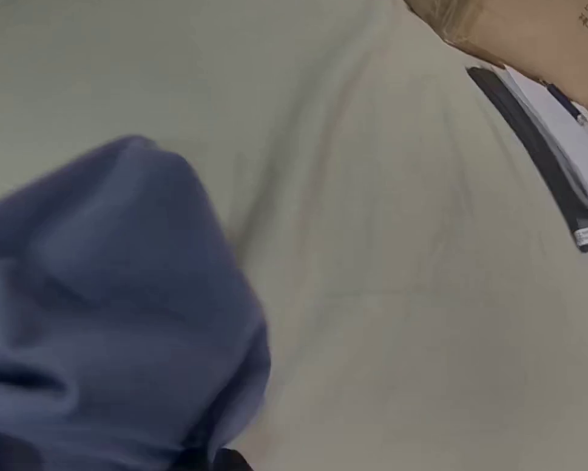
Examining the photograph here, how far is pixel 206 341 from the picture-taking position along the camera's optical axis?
0.107 m

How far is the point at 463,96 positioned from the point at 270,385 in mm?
238

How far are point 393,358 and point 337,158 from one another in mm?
91

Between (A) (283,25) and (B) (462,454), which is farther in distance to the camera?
(A) (283,25)

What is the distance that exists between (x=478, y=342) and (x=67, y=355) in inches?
6.47

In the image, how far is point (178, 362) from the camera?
0.326ft

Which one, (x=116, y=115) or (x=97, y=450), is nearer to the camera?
(x=97, y=450)

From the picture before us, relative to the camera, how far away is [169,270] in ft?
0.372

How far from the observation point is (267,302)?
0.123 m

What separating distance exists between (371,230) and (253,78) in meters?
0.100

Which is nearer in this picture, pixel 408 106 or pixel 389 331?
pixel 389 331

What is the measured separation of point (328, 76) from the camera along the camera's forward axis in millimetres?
192

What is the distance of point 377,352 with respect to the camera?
12.5 centimetres

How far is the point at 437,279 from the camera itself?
0.484 ft

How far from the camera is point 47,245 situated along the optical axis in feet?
0.336

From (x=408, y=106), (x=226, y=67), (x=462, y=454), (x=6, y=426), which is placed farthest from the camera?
(x=408, y=106)

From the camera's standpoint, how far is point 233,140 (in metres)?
0.153

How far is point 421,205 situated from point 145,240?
0.411 ft

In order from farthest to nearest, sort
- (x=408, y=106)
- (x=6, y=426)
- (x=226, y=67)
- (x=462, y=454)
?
(x=408, y=106) → (x=226, y=67) → (x=462, y=454) → (x=6, y=426)

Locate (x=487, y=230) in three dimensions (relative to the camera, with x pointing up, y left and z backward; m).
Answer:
(0.007, -0.104, -0.172)

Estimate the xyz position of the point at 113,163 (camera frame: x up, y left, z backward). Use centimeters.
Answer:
(3.2, 7.0, -12.4)

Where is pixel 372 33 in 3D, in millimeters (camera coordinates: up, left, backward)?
(152, -66, -236)

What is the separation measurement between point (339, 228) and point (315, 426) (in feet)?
0.256
